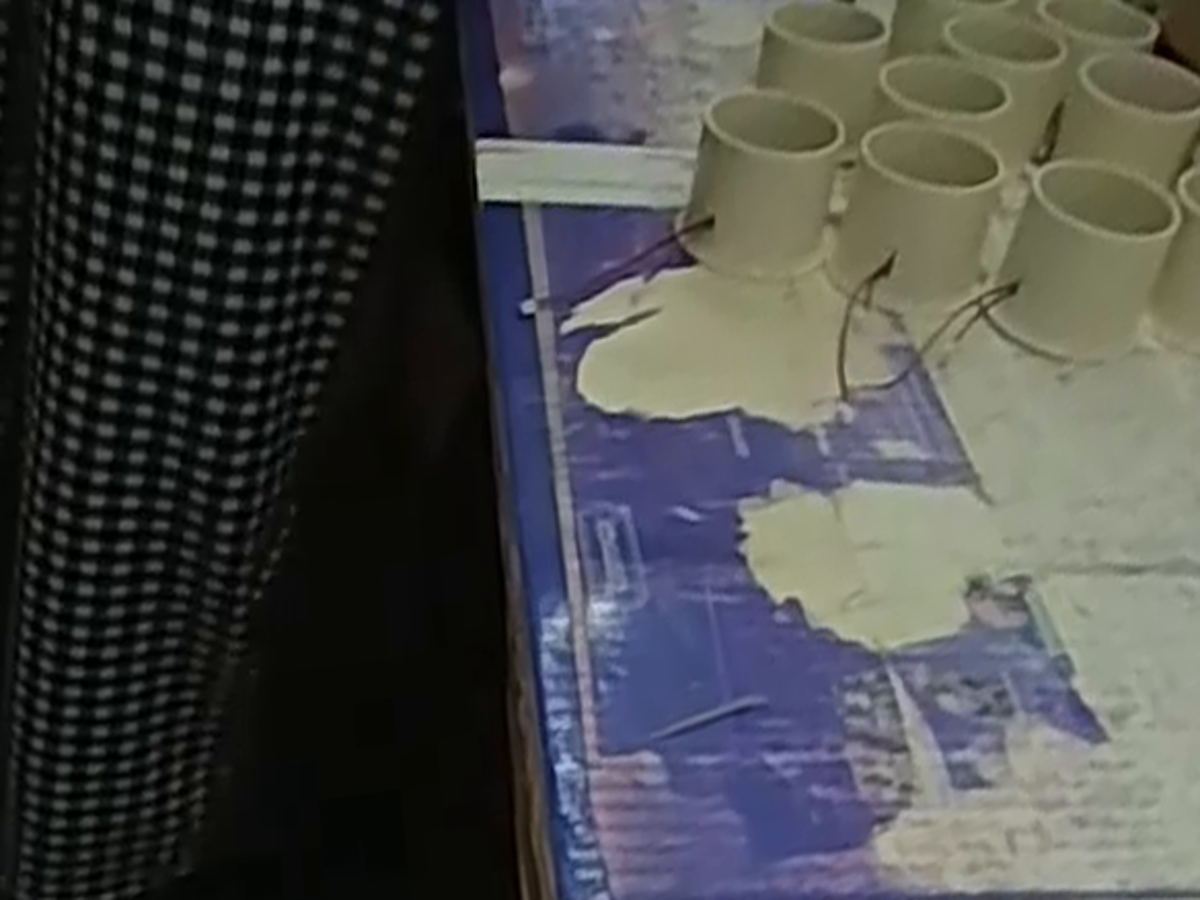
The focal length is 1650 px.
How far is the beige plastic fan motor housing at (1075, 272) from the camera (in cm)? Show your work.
Edge pixels: (1116, 165), (1050, 355)
Real span ≈ 7.0 cm
Span in the image = sqrt((1116 - 1050)^2 + (355 - 165)^2) = 201 px
Distance = focal length * real span / span in the image = 1650 * 7.0 / 201 = 57.5 cm
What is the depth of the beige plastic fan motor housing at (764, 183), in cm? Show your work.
Edge pixels: (764, 90), (764, 276)
Real span ≈ 6.8 cm
Span in the image = 276 - 90 = 186 px
Distance = focal length * real span / span in the image = 1650 * 6.8 / 186 = 60.3 cm
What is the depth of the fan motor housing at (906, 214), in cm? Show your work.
Edge pixels: (940, 124), (896, 305)
Real span ≈ 6.6 cm
Span in the image = sqrt((940 - 896)^2 + (305 - 124)^2) = 186 px
Distance = focal length * real span / span in the image = 1650 * 6.6 / 186 = 58.5 cm
